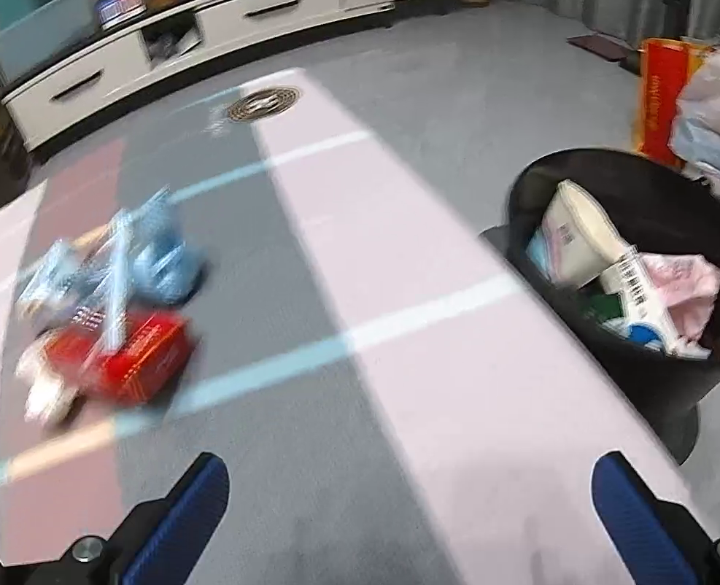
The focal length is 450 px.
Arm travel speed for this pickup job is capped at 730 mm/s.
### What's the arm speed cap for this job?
The cap is 730 mm/s.

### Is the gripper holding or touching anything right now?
No, the two blue-padded fingers are open with nothing between them.

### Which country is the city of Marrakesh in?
Marrakesh is in Morocco.

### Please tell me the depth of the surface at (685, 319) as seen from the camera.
32.2 cm.

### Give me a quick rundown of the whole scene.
The view is over a floor with a grey, pink and blue striped mat, and a white cabinet stands at the back. A blurry pile with a red box and light blue plastic sits on the left. On the right there's a black bin with rubbish in it, with a red and orange bag behind it.

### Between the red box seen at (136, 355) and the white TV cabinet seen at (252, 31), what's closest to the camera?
The red box.

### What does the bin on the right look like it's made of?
It looks like black plastic.

